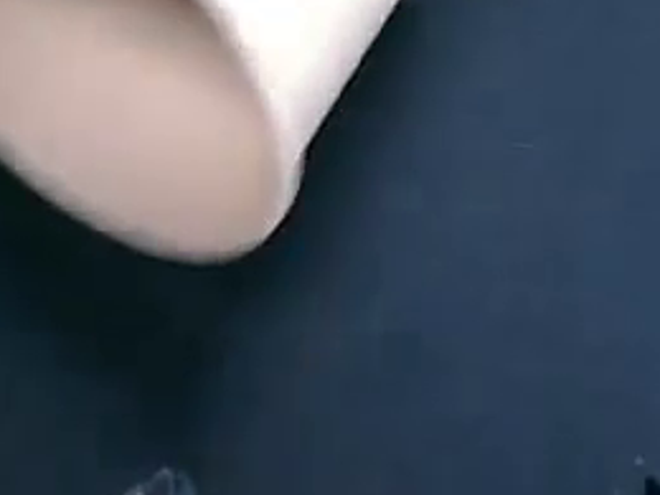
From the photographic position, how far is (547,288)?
26.0 cm

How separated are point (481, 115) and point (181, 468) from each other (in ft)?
0.337

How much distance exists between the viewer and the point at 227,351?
0.217 metres

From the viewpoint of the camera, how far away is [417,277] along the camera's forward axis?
0.795 feet

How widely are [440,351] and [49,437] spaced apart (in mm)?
86

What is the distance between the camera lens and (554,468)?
255 mm

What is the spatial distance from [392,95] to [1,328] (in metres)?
0.096

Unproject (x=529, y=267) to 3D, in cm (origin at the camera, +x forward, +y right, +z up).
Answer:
(25.8, 4.4, -0.5)

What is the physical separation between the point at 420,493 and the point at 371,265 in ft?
0.159

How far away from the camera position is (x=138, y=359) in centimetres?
20.8

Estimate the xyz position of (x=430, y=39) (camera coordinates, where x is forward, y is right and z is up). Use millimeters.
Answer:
(251, 21, 44)

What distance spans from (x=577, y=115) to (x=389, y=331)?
0.072 metres

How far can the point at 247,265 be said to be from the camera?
0.726 ft

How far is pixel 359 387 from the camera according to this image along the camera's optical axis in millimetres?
232

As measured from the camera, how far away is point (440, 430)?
0.789ft

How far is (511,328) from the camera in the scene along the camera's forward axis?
0.831 feet

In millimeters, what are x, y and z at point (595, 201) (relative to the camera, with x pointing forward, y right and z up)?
(270, 61, 10)

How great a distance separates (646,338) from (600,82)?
0.060m
